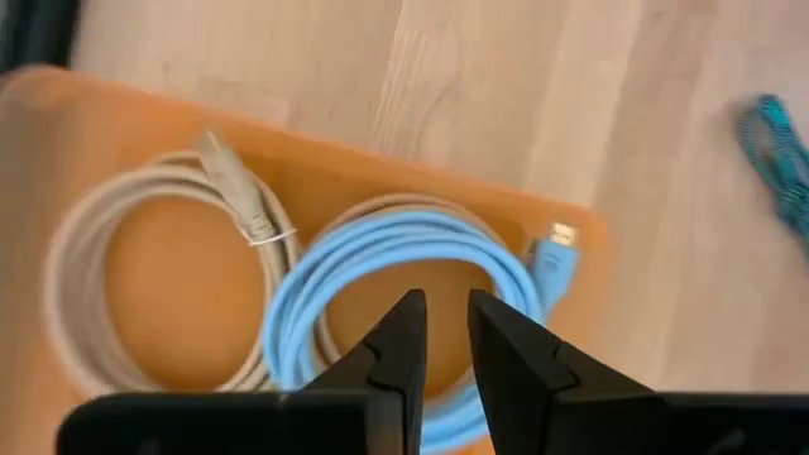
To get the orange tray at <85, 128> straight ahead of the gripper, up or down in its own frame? up
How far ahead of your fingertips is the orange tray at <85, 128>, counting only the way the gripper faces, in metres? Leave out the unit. 0.114
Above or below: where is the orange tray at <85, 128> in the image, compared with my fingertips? above
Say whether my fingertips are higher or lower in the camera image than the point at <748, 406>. higher
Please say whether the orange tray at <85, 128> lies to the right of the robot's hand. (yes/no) no
